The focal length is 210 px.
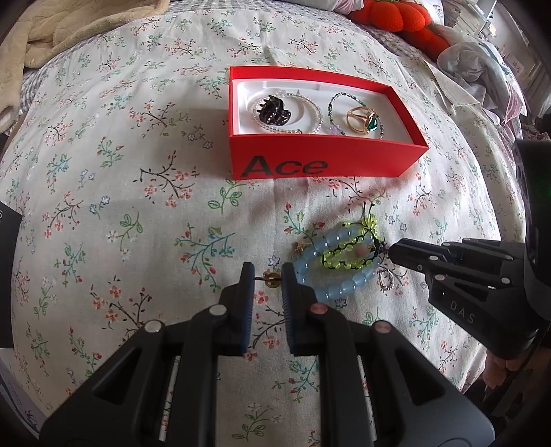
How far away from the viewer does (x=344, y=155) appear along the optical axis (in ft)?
0.510

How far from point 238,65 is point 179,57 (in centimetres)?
11.5

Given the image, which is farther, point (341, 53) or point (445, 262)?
point (341, 53)

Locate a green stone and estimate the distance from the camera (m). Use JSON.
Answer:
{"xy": [362, 120], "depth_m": 0.157}

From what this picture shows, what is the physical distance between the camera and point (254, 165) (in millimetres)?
157

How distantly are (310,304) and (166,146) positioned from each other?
177 mm

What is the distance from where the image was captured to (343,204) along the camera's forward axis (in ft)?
0.586

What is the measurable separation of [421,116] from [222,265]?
378mm

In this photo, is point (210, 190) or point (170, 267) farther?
point (210, 190)

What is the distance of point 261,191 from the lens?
0.573 feet

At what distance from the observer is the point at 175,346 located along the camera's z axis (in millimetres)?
63

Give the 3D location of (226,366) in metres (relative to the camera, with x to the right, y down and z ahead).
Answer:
(-0.033, 0.101, 0.122)

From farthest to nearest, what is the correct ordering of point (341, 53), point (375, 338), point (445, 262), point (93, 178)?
point (341, 53) → point (93, 178) → point (445, 262) → point (375, 338)

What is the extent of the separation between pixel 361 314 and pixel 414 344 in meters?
0.069

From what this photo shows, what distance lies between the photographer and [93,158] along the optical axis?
0.150 m

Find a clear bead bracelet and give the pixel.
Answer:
[314,106]

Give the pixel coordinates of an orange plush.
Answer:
(403, 17)

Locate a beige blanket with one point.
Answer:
[69,30]

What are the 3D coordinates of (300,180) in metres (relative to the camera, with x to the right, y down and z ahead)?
(0.022, -0.038, 0.183)

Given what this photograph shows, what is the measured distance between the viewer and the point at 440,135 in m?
0.265

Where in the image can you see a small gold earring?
[271,276]

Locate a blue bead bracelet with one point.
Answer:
[348,285]

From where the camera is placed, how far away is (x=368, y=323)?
0.143 meters
